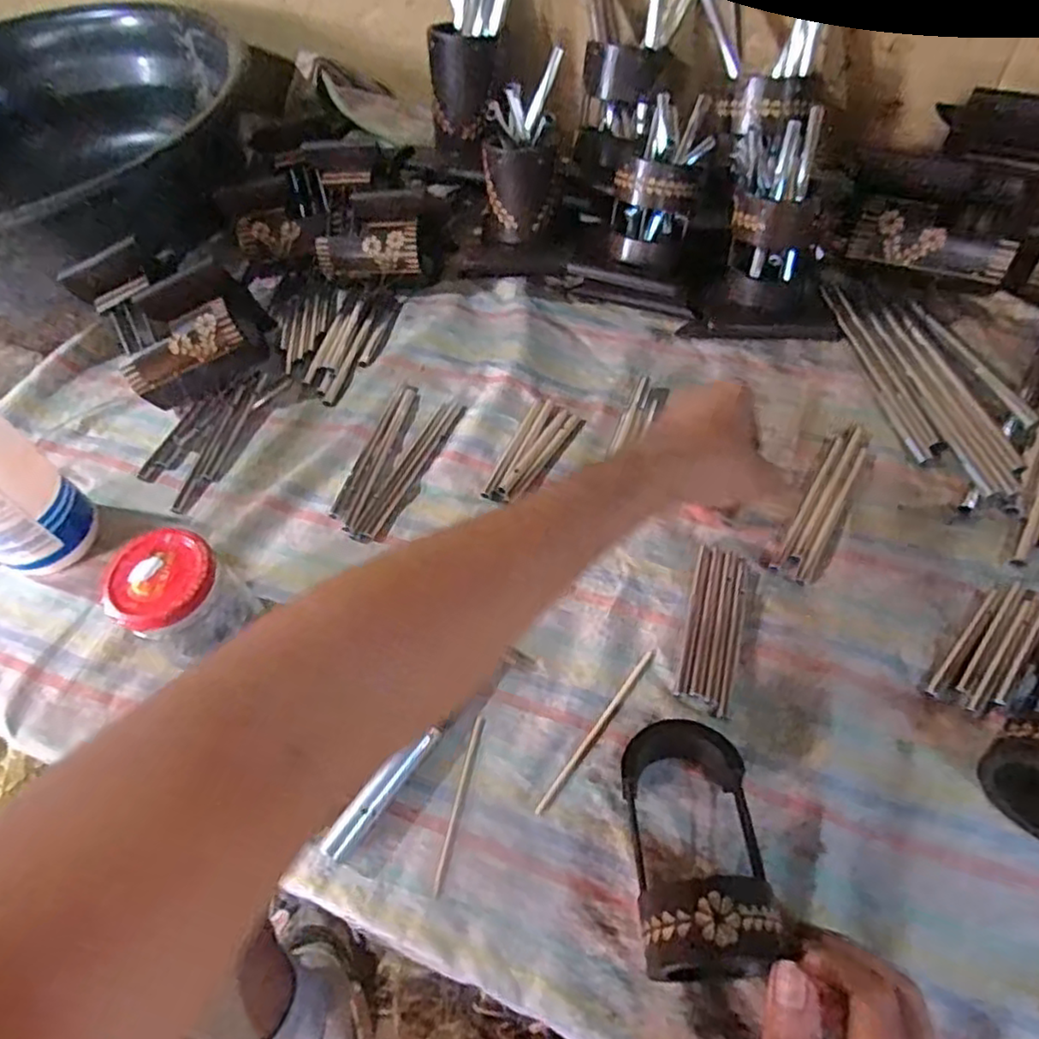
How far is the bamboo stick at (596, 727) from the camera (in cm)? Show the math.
Edges: (654, 650), (536, 816)
Real span ≈ 12.9 cm
Apparent span = sqrt((654 - 536)^2 + (816 - 650)^2) = 204 px
Focal length ≈ 670 px
Distance from the camera = focal length * real span / apparent span = 670 * 12.9 / 204 = 42.4 cm
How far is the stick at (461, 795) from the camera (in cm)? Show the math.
Edges: (481, 714), (435, 897)
Real span ≈ 11.5 cm
Apparent span = sqrt((481 - 435)^2 + (897 - 714)^2) = 189 px
Distance from the camera = focal length * real span / apparent span = 670 * 11.5 / 189 = 40.8 cm
